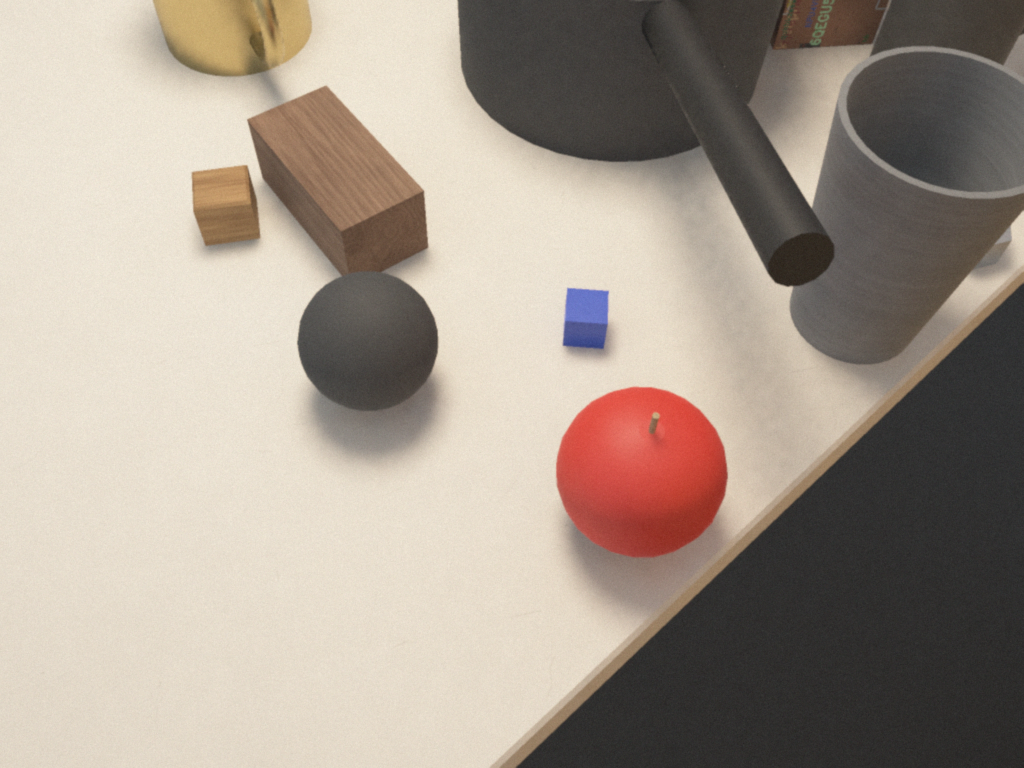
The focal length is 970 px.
how far away is the ball located at [367, 341] from the camera in this shot
Round it. It's about 37 cm away.
how far away is the cup located at [900, 215] from the camera in this shot
Round it. It's about 34 cm away.
how far away is pixel [184, 10] from the camera in this shot
Round it. It's about 49 cm away.
how far away is the cube located at [225, 205] from the camera in this shot
Round it. It's about 44 cm away.
how far away is pixel [320, 61] from the camera in this shot
Round it. It's about 53 cm away.
how far away is the block located at [340, 183] from the camera in this shot
Round it. It's about 43 cm away.
Is pixel [33, 605] more remote from the camera than pixel [401, 185]? Write 1 for yes and 0 for no. 0
Which one is more in the foreground, pixel [433, 667] or pixel [610, 212]? Pixel [433, 667] is nearer.
